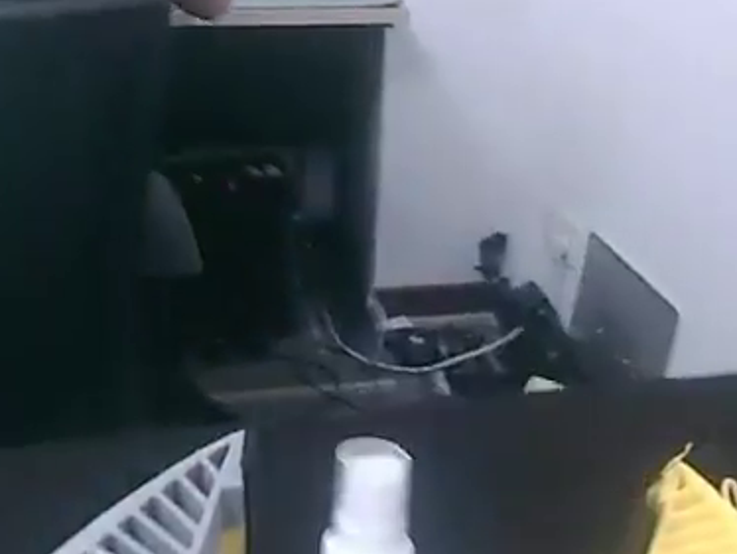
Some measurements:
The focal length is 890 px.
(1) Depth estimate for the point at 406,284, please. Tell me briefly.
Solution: It's about 175 cm away.
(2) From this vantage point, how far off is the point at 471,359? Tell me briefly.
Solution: Looks like 160 cm.
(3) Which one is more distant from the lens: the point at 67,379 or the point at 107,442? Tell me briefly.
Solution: The point at 67,379 is the more distant one.
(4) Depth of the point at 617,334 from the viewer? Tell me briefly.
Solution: The camera is 130 cm from the point at 617,334.
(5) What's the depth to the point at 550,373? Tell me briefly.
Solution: About 150 cm.
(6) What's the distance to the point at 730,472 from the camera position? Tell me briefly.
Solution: That's 46 cm.
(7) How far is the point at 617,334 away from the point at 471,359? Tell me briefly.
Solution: About 35 cm.
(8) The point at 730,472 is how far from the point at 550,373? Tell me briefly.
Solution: They're about 104 cm apart.
